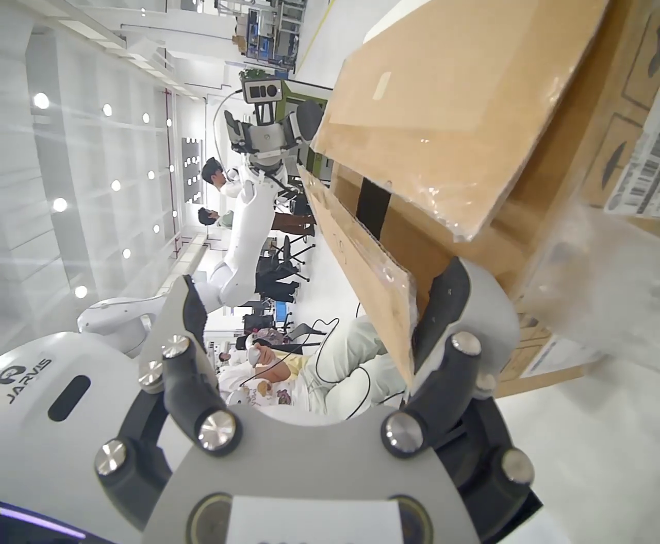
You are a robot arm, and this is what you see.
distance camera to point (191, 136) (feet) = 20
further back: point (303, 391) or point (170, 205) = point (170, 205)
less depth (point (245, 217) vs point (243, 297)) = point (245, 217)
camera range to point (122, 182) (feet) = 16
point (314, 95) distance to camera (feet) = 6
